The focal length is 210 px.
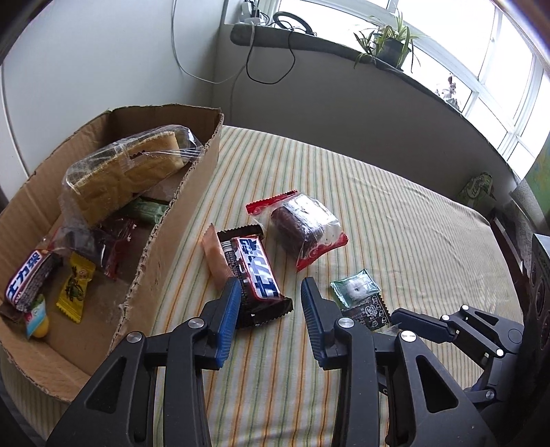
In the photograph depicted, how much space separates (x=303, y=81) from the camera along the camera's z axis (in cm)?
51.7

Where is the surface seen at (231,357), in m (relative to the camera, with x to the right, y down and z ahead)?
(-0.025, 0.081, 0.114)

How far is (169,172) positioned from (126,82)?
0.27m

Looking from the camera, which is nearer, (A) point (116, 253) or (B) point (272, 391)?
(B) point (272, 391)

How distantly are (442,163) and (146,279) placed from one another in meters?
0.94

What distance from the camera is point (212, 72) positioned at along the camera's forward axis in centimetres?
50.6

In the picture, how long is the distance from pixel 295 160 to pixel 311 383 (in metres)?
0.24

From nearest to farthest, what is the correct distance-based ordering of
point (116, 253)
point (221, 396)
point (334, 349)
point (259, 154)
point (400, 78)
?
point (334, 349) → point (221, 396) → point (116, 253) → point (259, 154) → point (400, 78)

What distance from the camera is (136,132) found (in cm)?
20.4

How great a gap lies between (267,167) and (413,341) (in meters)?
0.22

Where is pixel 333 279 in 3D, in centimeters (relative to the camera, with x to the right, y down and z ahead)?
(5.2, 4.2, 16.7)

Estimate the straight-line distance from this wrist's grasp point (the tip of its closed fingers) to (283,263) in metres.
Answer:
0.04

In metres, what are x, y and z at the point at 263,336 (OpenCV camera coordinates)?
(-0.005, 0.071, 0.127)

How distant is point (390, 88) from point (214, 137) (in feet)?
2.09

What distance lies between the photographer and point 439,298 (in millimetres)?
172

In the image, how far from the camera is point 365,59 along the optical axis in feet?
1.38

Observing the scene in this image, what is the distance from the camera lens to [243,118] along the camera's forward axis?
62.6cm

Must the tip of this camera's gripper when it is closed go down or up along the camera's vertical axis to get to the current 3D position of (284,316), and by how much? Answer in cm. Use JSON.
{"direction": "down", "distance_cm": 2.6}

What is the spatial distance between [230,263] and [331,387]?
11.2 cm

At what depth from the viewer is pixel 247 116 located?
618 mm

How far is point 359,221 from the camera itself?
217mm

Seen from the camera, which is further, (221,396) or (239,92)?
(239,92)

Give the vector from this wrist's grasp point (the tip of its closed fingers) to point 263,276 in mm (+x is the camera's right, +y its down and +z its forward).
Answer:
(-5, -5, 3)

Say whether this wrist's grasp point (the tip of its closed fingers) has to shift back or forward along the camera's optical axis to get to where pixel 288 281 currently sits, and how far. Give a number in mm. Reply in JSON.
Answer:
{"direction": "forward", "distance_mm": 28}

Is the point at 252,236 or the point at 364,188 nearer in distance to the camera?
the point at 252,236

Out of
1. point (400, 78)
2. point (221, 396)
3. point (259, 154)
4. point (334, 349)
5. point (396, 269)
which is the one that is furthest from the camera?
point (400, 78)

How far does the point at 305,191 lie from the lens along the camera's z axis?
22.9cm
